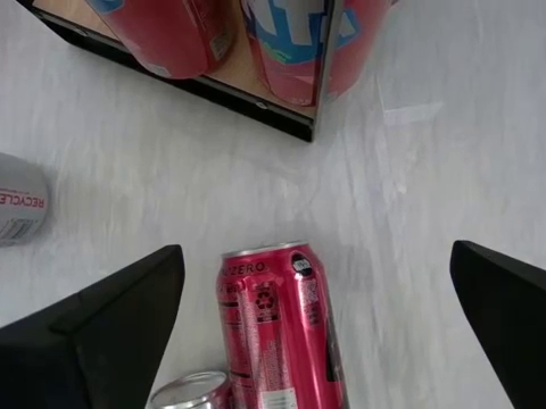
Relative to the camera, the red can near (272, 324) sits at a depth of 0.184 meters.
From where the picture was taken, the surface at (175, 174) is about 0.263 meters away.
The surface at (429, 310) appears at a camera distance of 0.241 meters.
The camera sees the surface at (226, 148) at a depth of 0.263 meters.
